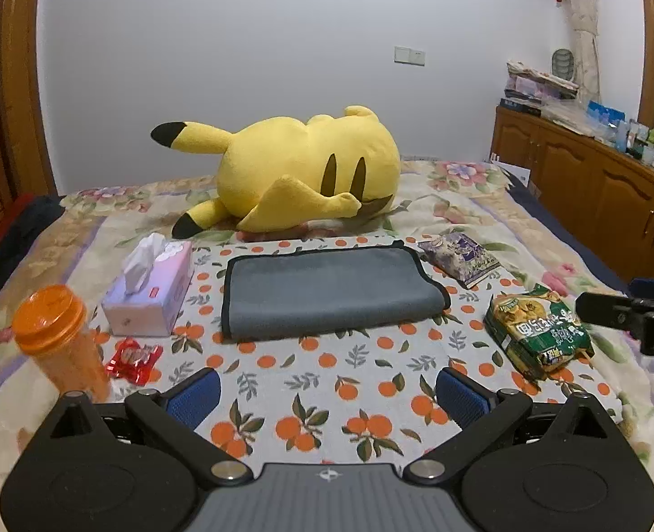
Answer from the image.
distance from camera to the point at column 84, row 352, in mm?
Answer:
250 mm
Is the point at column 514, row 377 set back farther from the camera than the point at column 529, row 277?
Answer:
no
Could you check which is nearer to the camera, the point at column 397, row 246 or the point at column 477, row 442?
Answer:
the point at column 477, row 442
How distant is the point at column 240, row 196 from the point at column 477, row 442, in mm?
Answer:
630 mm
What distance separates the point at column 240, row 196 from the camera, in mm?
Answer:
634 mm
